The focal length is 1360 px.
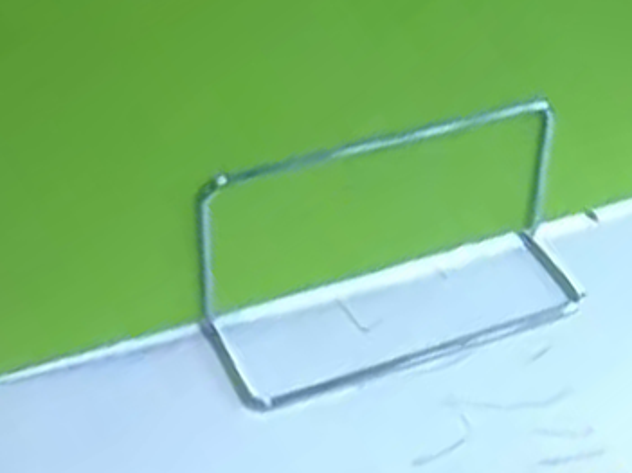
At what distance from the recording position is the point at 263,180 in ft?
1.67

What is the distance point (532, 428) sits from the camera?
0.51m

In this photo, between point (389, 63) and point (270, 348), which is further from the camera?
point (389, 63)

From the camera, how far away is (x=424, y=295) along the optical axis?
1.857ft

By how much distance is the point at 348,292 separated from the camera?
22.21 inches

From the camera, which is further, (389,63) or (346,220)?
(389,63)

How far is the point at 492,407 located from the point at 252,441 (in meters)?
0.09

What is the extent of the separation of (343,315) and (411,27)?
0.16 meters

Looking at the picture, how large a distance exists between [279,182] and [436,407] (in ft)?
0.34

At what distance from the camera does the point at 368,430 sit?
0.51 metres

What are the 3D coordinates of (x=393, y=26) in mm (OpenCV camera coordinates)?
(36, -99, 638)

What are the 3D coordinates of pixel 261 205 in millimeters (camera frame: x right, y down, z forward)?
(-20, -12, 518)

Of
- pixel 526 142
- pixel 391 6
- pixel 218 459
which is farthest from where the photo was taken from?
pixel 391 6

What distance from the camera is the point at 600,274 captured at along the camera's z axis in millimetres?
573

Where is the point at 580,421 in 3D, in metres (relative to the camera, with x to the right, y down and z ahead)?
(0.101, 0.071, 0.513)

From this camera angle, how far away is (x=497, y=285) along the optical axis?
570 millimetres

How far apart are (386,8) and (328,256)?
0.14 metres

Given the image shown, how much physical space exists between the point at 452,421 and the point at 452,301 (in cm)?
6.7

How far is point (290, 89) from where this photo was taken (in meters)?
0.68

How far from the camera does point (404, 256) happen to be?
56.9 cm

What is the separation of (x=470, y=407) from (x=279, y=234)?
0.327ft

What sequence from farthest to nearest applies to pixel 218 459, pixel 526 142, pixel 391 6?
1. pixel 391 6
2. pixel 526 142
3. pixel 218 459

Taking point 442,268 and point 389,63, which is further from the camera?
point 389,63
